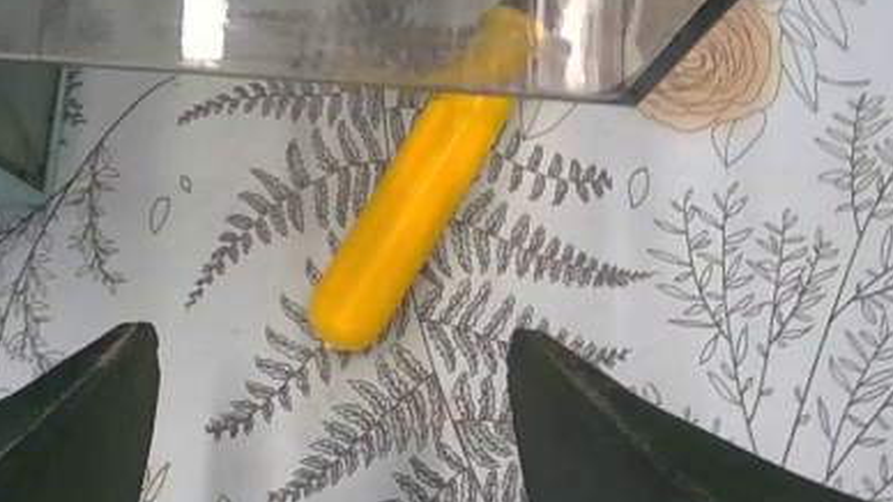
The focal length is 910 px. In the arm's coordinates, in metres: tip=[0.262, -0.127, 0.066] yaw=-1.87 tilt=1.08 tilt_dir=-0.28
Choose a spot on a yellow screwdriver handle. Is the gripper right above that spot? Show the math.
Yellow screwdriver handle: at (392, 240)
Where the gripper would land: (344, 366)
Gap right in the image ≈ 0.011 m
Gap up in the image ≈ 0.025 m
Image right, in the arm's axes = (cos(yaw), sin(yaw)) = (cos(-1.87), sin(-1.87)) = (-0.295, -0.956)
Image up, in the arm's axes = (-sin(yaw), cos(yaw)) = (0.956, -0.295)
Move = gap right * image right + gap up * image up = 0.011 * (-0.295, -0.956) + 0.025 * (0.956, -0.295) = (0.021, -0.018) m
Target = tip + move = (0.262, -0.127) + (0.021, -0.018) = (0.283, -0.145) m
Distance to move = sqrt(0.021^2 + (-0.018)^2) = 0.028 m
Lined up (within 0.02 m)? 0.028 >= 0.02, so no
